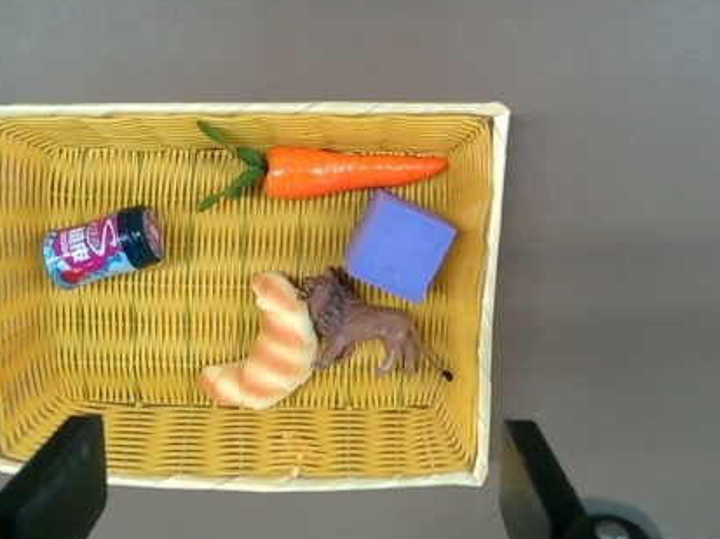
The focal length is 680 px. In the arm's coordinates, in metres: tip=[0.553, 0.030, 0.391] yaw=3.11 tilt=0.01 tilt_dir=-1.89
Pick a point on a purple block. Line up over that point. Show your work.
Purple block: pixel (398, 246)
Spot straight below the gripper: (336, 210)
Gap right in the picture ≈ 0.047 m
Gap up in the picture ≈ -0.019 m
Picture right, in the arm's axes = (cos(yaw), sin(yaw)) = (cos(3.11), sin(3.11)) = (-1.000, 0.032)
Picture up, in the arm's axes = (-sin(yaw), cos(yaw)) = (-0.032, -1.000)
Move = gap right · picture right + gap up · picture up = 0.047 · (-1.000, 0.032) + (-0.019) · (-0.032, -1.000) = (-0.046, 0.021) m
Goal = tip + move = (0.553, 0.030) + (-0.046, 0.021) = (0.507, 0.051) m
Length of the move = √((-0.046)² + 0.021²) = 0.051 m
Lined up already (within 0.02 m)? 0.051 ≥ 0.02, so no
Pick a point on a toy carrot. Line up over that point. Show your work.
Toy carrot: pixel (290, 170)
Spot straight below the gripper: (336, 210)
Gap right in the picture ≈ -0.033 m
Gap up in the picture ≈ 0.036 m
Picture right, in the arm's axes = (cos(yaw), sin(yaw)) = (cos(3.11), sin(3.11)) = (-1.000, 0.032)
Picture up, in the arm's axes = (-sin(yaw), cos(yaw)) = (-0.032, -1.000)
Move = gap right · picture right + gap up · picture up = -0.033 · (-1.000, 0.032) + 0.036 · (-0.032, -1.000) = (0.032, -0.037) m
Goal = tip + move = (0.553, 0.030) + (0.032, -0.037) = (0.585, -0.007) m
Length of the move = √(0.032² + (-0.037)²) = 0.049 m
Lined up already (within 0.02 m)? 0.049 ≥ 0.02, so no
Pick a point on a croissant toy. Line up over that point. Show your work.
Croissant toy: pixel (255, 382)
Spot straight below the gripper: (336, 210)
Gap right in the picture ≈ -0.065 m
Gap up in the picture ≈ -0.132 m
Picture right, in the arm's axes = (cos(yaw), sin(yaw)) = (cos(3.11), sin(3.11)) = (-1.000, 0.032)
Picture up, in the arm's axes = (-sin(yaw), cos(yaw)) = (-0.032, -1.000)
Move = gap right · picture right + gap up · picture up = -0.065 · (-1.000, 0.032) + (-0.132) · (-0.032, -1.000) = (0.069, 0.130) m
Goal = tip + move = (0.553, 0.030) + (0.069, 0.130) = (0.622, 0.160) m
Length of the move = √(0.069² + 0.130²) = 0.147 m
Lined up already (within 0.02 m)? 0.147 ≥ 0.02, so no
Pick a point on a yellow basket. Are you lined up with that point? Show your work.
Yellow basket: pixel (115, 347)
Spot straight below the gripper: (336, 210)
Gap right in the picture ≈ -0.185 m
Gap up in the picture ≈ -0.115 m
Picture right, in the arm's axes = (cos(yaw), sin(yaw)) = (cos(3.11), sin(3.11)) = (-1.000, 0.032)
Picture up, in the arm's axes = (-sin(yaw), cos(yaw)) = (-0.032, -1.000)
Move = gap right · picture right + gap up · picture up = -0.185 · (-1.000, 0.032) + (-0.115) · (-0.032, -1.000) = (0.189, 0.109) m
Goal = tip + move = (0.553, 0.030) + (0.189, 0.109) = (0.742, 0.139) m
Length of the move = √(0.189² + 0.109²) = 0.218 m
Lined up (within 0.02 m)? 0.218 ≥ 0.02, so no
